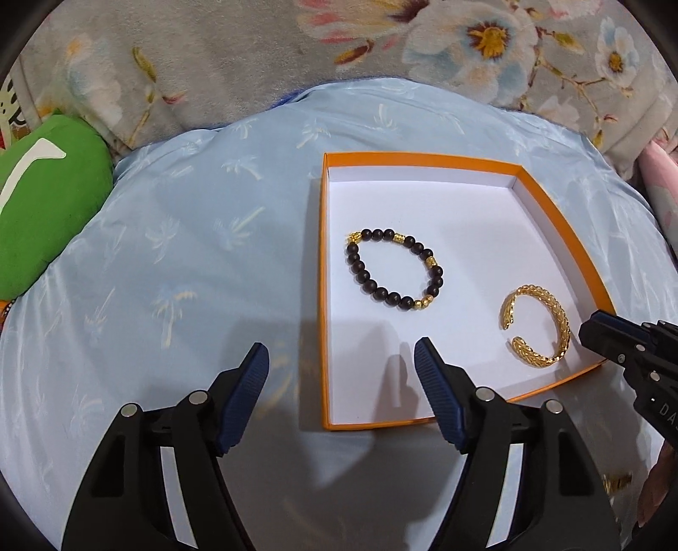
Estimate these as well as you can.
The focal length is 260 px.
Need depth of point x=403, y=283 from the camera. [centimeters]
16 cm

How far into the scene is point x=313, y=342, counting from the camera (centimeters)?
14 cm

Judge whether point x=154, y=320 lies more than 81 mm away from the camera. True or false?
true

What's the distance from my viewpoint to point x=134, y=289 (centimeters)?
16 cm

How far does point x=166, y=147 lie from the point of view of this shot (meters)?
0.27 m

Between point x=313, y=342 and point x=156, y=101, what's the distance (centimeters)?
40 cm

